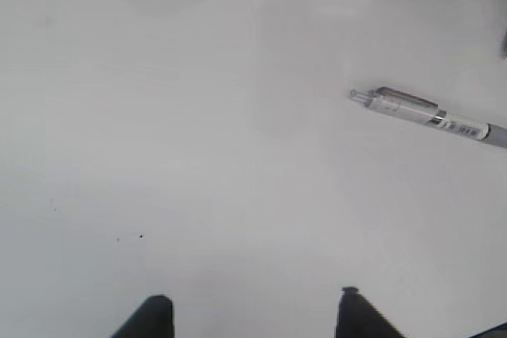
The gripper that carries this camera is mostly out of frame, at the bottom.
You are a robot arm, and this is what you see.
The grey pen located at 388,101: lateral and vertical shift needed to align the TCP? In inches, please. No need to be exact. right: 3 / up: 1
